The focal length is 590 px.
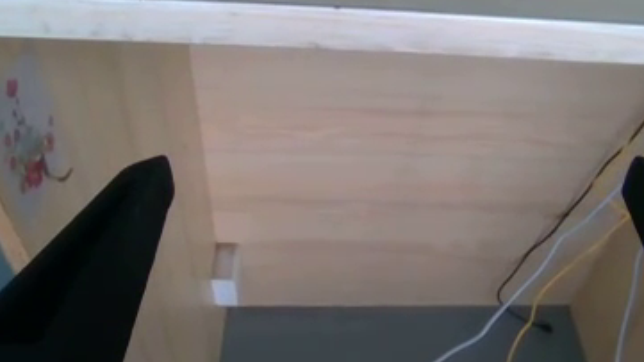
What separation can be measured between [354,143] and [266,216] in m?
0.224

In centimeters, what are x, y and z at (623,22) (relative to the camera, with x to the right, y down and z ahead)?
(10.6, -5.6, 20.3)

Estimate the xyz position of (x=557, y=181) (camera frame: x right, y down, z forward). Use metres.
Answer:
(0.410, 0.001, 1.011)

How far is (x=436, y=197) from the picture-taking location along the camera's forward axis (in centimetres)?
103.7

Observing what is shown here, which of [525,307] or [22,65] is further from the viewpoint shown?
[525,307]

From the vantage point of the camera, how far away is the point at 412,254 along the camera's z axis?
3.752ft

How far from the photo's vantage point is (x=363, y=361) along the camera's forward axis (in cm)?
117.8

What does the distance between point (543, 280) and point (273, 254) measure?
55.3cm

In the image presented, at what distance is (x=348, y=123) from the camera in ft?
3.024

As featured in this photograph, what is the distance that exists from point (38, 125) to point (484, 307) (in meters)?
1.071

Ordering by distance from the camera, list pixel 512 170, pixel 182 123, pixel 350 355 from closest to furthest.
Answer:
pixel 182 123, pixel 512 170, pixel 350 355

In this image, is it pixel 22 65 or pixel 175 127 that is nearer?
pixel 22 65

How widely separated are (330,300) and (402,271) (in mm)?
170

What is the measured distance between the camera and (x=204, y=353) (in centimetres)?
100.8

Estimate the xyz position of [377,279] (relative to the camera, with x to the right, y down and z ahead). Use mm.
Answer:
(113, 201, 1197)

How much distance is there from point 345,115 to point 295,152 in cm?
10.8

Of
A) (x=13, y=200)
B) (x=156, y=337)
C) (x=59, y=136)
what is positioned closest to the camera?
(x=13, y=200)

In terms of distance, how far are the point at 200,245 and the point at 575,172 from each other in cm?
64.1

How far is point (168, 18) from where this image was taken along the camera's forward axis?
0.200 metres

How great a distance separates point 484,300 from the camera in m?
1.256

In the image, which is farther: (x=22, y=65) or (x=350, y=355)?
(x=350, y=355)

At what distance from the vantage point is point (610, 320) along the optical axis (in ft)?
3.627

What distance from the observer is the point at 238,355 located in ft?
3.895
